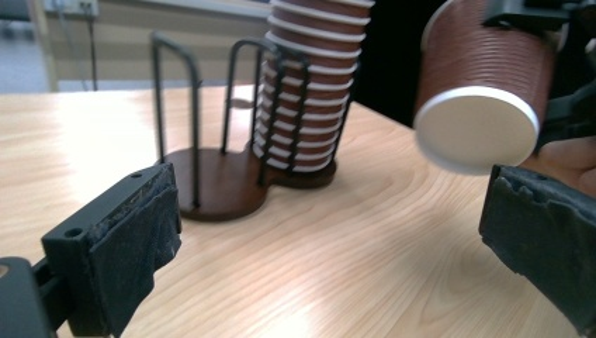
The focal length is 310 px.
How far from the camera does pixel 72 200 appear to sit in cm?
23.7

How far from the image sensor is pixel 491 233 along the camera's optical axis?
0.086 metres

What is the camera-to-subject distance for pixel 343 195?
322 millimetres

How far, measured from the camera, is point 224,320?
178mm

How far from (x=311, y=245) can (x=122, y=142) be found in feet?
0.756

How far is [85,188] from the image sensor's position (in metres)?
0.252

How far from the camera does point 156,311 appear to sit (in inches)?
6.85

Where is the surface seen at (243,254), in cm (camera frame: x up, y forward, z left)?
(-6.2, 22.4, 4.0)

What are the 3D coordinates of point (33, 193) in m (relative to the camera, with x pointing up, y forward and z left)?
(-0.019, 0.235, 0.206)

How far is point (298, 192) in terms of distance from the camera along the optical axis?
1.012 feet

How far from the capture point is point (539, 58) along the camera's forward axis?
163 millimetres

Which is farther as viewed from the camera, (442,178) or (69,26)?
(69,26)

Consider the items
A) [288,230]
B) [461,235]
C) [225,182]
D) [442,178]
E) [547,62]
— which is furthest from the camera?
[442,178]

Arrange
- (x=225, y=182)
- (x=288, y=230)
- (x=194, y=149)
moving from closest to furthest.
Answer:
(x=194, y=149)
(x=288, y=230)
(x=225, y=182)

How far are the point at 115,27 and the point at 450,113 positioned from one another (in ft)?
5.031

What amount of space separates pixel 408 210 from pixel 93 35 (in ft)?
4.824

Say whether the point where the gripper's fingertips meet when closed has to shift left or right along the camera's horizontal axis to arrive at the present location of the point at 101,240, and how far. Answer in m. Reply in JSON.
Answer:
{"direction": "left", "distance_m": 0.047}

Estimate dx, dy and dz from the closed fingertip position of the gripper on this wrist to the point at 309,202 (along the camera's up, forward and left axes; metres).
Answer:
(-0.024, 0.184, -0.002)

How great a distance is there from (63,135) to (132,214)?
324mm

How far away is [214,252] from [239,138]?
194mm

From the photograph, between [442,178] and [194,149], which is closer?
[194,149]

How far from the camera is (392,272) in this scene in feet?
0.779

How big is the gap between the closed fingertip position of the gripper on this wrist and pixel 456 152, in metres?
0.106

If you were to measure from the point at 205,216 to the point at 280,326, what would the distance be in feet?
0.336

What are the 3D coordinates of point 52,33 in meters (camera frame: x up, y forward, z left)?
(0.525, 1.168, 0.947)

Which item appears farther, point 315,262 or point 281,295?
point 315,262

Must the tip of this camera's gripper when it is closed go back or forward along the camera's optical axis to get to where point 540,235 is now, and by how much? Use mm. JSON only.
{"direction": "back", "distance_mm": 42}
